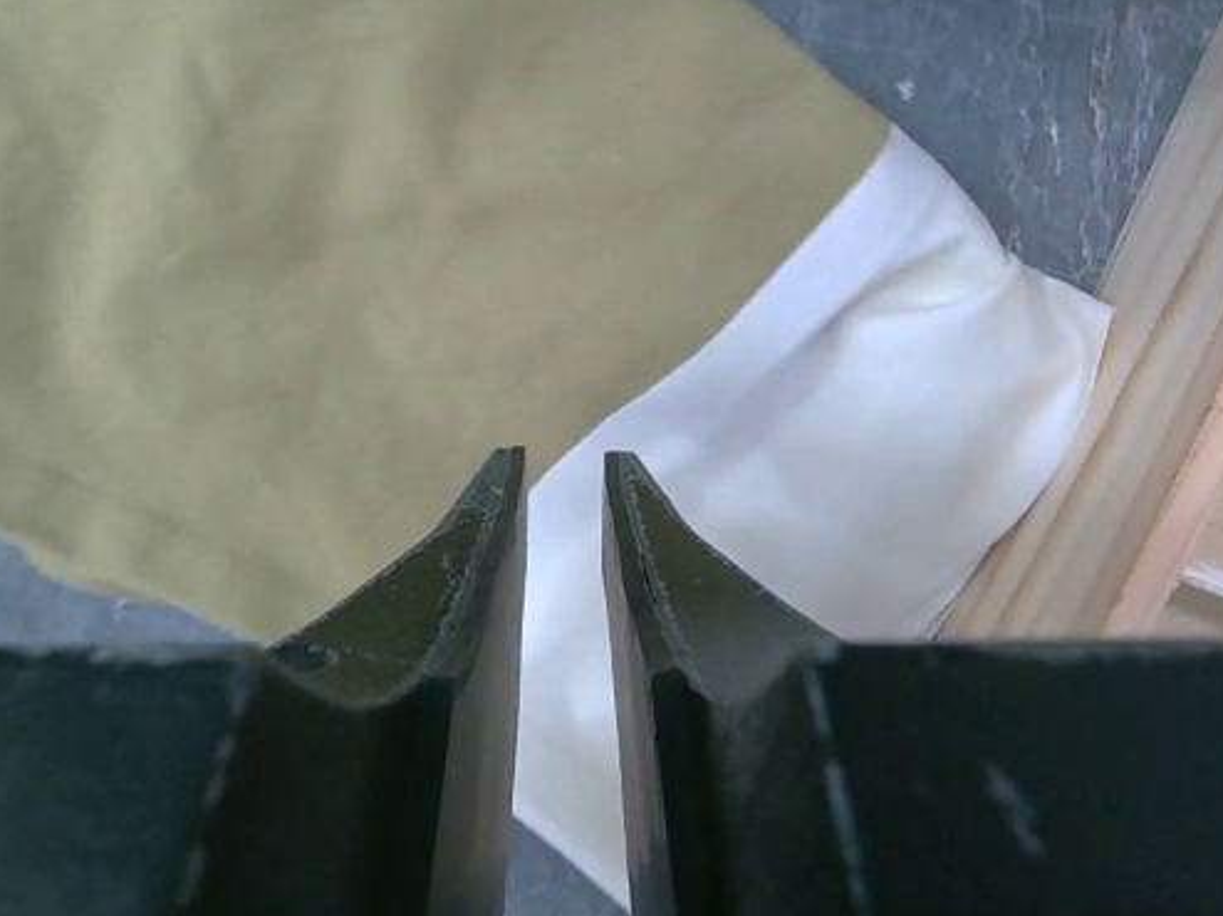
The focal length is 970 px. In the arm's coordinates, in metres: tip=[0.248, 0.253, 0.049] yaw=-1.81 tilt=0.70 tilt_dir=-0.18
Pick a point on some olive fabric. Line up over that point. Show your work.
Olive fabric: pixel (303, 157)
Going straight down, the gripper lands at: (573, 432)
Offset right in the image ≈ -0.047 m
Offset up in the image ≈ 0.050 m
Image right, in the arm's axes = (cos(yaw), sin(yaw)) = (cos(-1.81), sin(-1.81)) = (-0.237, -0.972)
Image up, in the arm's axes = (-sin(yaw), cos(yaw)) = (0.972, -0.237)
Move = offset right × image right + offset up × image up = -0.047 × (-0.237, -0.972) + 0.050 × (0.972, -0.237) = (0.060, 0.034) m
New position = tip + move = (0.248, 0.253) + (0.060, 0.034) = (0.308, 0.287) m
Distance to move = √(0.060² + 0.034²) = 0.069 m
Lined up to begin with (within 0.02 m)? 0.069 ≥ 0.02, so no
